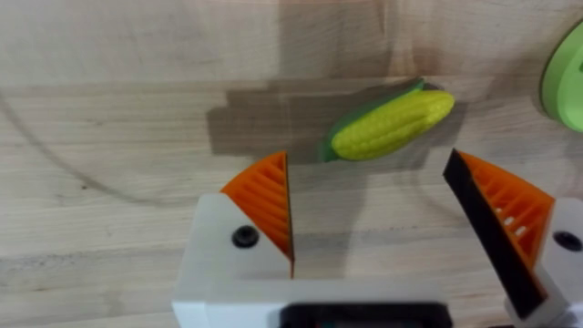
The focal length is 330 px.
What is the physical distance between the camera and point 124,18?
17.5 cm

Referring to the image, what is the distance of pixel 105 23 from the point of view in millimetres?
174

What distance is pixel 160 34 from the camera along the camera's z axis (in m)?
0.180

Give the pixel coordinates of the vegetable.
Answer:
(392, 123)

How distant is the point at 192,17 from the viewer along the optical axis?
17.7cm

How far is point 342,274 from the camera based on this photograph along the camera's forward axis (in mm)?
291
